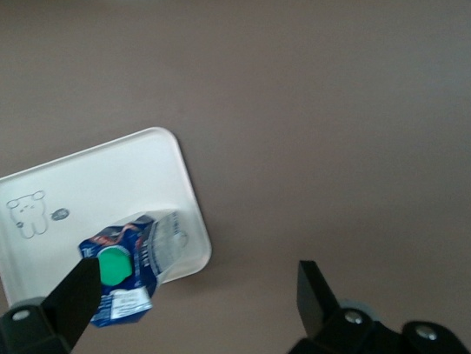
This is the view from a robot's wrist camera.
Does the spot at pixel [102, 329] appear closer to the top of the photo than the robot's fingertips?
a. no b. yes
a
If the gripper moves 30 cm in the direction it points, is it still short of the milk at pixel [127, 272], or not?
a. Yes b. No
b
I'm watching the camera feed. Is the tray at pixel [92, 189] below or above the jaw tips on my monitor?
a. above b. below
a
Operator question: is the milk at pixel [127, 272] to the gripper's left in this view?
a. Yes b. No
a
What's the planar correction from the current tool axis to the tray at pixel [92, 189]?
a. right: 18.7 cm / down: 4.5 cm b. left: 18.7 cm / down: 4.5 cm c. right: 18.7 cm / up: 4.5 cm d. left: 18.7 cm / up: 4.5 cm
b
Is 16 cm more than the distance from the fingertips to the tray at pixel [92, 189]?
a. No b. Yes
a
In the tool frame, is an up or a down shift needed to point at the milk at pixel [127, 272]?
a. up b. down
b
